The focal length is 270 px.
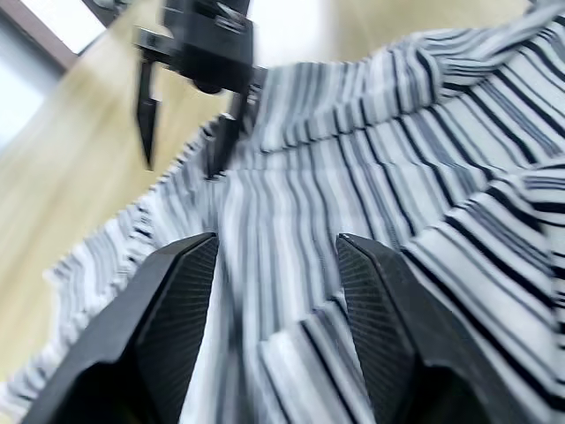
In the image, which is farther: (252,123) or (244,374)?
(252,123)

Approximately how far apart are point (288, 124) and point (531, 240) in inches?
6.39

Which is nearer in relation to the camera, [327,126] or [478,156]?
[478,156]

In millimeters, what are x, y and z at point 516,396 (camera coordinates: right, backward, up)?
(75, -85, -54)

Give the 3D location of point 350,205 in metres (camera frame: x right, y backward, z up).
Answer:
(0.038, -0.154, 0.012)

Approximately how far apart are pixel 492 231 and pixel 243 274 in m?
0.12

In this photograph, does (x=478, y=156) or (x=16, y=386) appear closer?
(x=478, y=156)

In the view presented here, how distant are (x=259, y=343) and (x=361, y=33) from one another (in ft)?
0.90

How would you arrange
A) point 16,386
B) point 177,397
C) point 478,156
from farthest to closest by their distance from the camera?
point 16,386 > point 478,156 > point 177,397

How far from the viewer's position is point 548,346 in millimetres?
88

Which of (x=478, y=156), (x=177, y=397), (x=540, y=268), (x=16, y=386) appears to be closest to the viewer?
(x=177, y=397)

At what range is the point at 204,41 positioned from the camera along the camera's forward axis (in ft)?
0.53

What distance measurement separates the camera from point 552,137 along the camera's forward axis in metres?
0.13

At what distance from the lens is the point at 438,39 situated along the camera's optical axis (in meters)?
0.18

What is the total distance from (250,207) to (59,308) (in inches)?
7.23

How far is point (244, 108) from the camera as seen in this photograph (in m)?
0.20

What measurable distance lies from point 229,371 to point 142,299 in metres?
0.09

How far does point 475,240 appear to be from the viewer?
0.11 m

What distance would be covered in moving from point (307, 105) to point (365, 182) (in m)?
0.09

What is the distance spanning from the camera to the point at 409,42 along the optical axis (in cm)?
19.1

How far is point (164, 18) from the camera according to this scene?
174 mm

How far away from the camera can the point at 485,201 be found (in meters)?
0.12

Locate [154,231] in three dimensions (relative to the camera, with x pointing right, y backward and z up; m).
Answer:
(-0.104, -0.216, -0.004)
